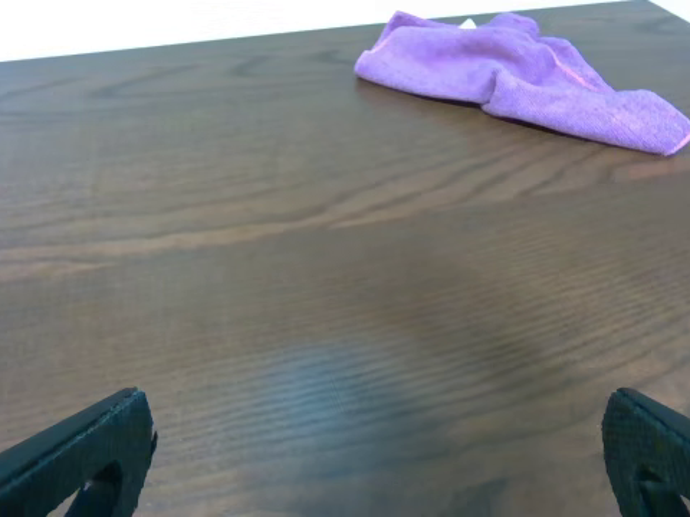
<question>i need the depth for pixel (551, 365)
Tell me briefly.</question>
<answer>Somewhere near 9.5 in.</answer>
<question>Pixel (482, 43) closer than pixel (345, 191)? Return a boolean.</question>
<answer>false</answer>
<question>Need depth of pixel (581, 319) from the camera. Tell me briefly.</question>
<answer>Roughly 10.2 in.</answer>
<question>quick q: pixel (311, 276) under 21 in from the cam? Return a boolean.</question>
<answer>true</answer>
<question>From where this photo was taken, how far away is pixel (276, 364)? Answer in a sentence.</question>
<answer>I'd say 9.9 in.</answer>
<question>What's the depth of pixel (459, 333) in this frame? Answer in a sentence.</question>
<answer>It's roughly 10.2 in from the lens.</answer>
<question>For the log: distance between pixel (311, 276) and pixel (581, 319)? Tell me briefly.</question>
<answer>~6.4 in</answer>
